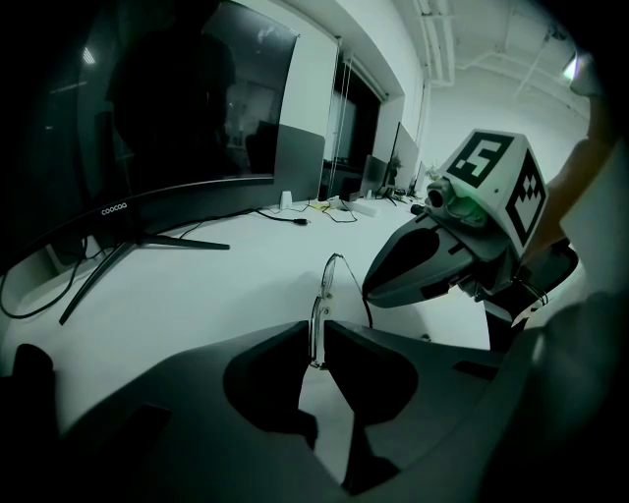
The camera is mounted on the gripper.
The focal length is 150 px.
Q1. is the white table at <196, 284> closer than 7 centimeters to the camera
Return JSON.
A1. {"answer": false}

